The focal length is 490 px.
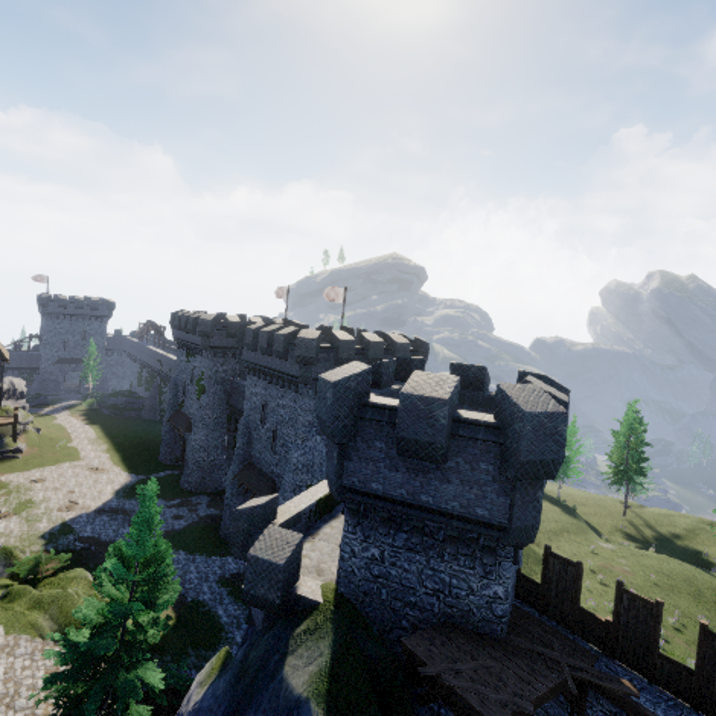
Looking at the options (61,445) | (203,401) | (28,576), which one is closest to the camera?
(28,576)

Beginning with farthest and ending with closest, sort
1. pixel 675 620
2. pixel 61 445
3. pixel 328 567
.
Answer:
1. pixel 61 445
2. pixel 675 620
3. pixel 328 567

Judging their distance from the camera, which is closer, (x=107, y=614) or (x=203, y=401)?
(x=107, y=614)

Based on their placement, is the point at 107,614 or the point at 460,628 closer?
the point at 460,628

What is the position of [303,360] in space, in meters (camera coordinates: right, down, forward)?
(-3.56, 0.12, 31.85)

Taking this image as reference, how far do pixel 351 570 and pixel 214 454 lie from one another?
3666 centimetres

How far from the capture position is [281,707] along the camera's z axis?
13.5 metres

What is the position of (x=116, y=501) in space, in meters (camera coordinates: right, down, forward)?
(-21.65, 12.83, 44.18)

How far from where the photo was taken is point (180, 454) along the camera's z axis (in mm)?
54945

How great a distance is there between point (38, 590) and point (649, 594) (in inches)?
1673

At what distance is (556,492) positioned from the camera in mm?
67569

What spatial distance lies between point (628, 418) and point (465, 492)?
55.6 metres

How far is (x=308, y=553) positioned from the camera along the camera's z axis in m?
19.5

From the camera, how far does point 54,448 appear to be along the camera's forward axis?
55937 mm

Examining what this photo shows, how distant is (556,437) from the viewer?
41.1 feet

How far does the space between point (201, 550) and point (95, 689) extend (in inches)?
794

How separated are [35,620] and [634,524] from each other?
2357 inches

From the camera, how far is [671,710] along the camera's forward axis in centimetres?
1199

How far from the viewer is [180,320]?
5335 centimetres

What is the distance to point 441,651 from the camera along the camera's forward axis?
1301 cm

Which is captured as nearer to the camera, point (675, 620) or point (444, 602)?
point (444, 602)

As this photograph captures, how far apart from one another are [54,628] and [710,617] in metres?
44.2

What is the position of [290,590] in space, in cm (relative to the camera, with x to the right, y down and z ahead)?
(-217, 735, 1604)
